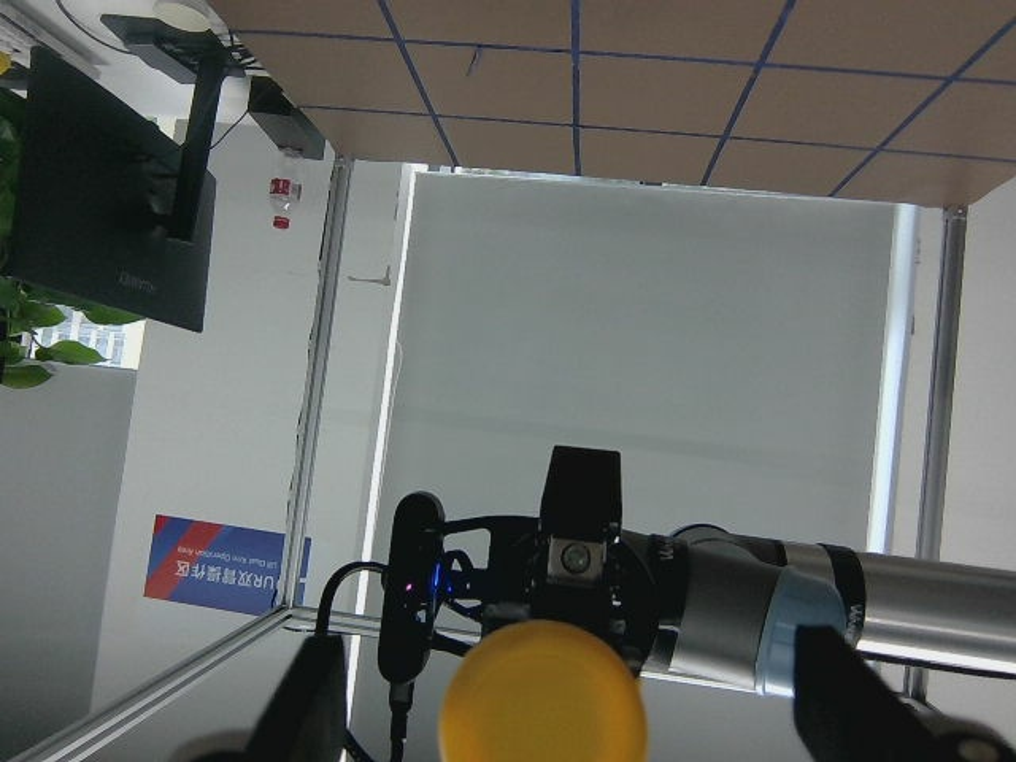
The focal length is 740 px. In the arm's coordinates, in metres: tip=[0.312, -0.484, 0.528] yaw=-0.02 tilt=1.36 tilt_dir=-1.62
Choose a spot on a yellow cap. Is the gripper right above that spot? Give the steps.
Yellow cap: pixel (542, 691)
Where the gripper would land: above the picture
Offset right in the picture ≈ -0.003 m
Offset up in the picture ≈ -0.015 m
Picture right, in the arm's axes = (cos(yaw), sin(yaw)) = (cos(-0.02), sin(-0.02)) = (1.000, -0.020)
Picture up, in the arm's axes = (-sin(yaw), cos(yaw)) = (0.020, 1.000)
Move = offset right × picture right + offset up × picture up = -0.003 × (1.000, -0.020) + (-0.015) × (0.020, 1.000) = (-0.003, -0.015) m
New position = tip + move = (0.312, -0.484) + (-0.003, -0.015) = (0.309, -0.499) m
Length of the move = √((-0.003)² + (-0.015)²) = 0.015 m
Lined up (within 0.02 m)? 0.015 < 0.02, so yes
